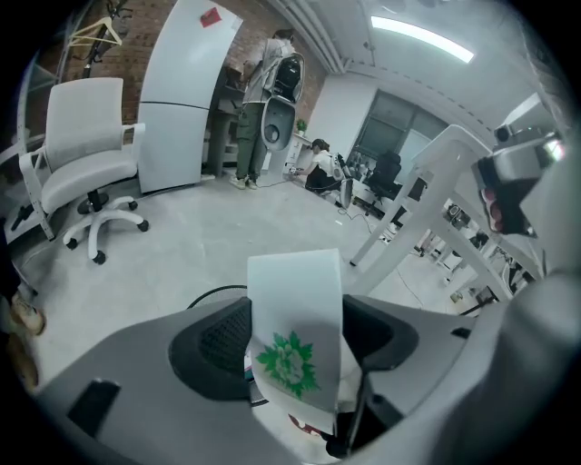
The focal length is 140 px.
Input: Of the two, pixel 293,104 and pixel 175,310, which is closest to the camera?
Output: pixel 175,310
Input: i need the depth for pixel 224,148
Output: 1.25 m
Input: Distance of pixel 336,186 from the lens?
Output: 1.98 m
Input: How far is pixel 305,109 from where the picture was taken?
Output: 2.27 m
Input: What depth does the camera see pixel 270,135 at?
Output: 1.02 m
